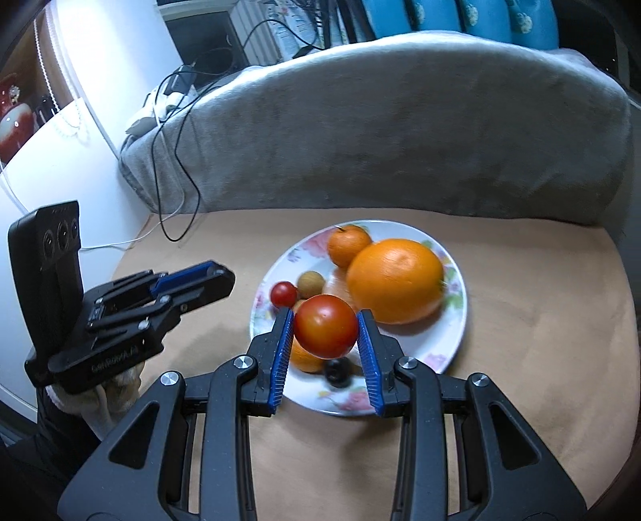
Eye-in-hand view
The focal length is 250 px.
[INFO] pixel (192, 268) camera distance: 17.1 centimeters
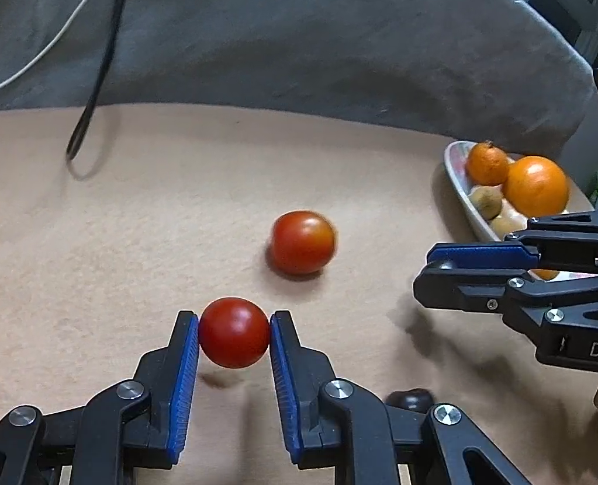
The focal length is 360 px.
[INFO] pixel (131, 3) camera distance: 17.7 centimeters
